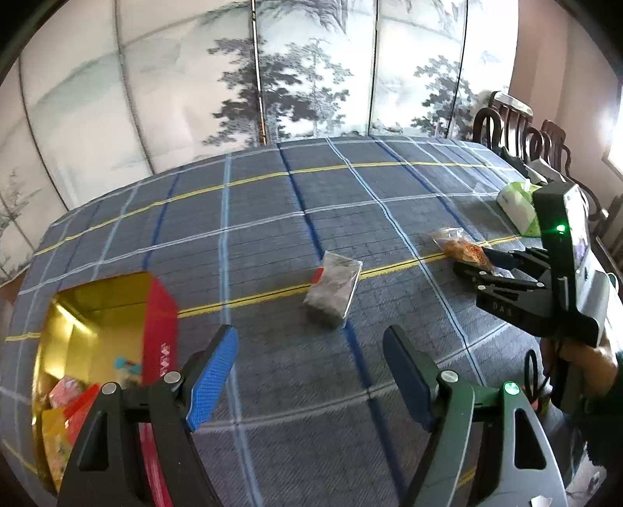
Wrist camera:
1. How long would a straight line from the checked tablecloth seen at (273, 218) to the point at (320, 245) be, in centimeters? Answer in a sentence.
The actual distance between the checked tablecloth seen at (273, 218) and the point at (320, 245) is close to 7.2 cm.
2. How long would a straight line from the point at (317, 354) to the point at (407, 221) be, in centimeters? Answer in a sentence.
The actual distance between the point at (317, 354) and the point at (407, 221) is close to 19.9 cm.
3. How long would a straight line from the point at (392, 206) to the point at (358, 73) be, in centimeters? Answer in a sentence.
The actual distance between the point at (392, 206) and the point at (358, 73) is close to 81.8 cm.
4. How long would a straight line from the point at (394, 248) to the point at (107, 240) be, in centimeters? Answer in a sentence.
The actual distance between the point at (394, 248) and the point at (107, 240) is close to 41.7 cm.
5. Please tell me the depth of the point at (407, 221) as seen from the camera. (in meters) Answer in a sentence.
In camera coordinates, the point at (407, 221) has a depth of 0.283 m.
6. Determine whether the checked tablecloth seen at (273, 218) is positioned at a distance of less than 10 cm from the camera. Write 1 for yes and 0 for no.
0
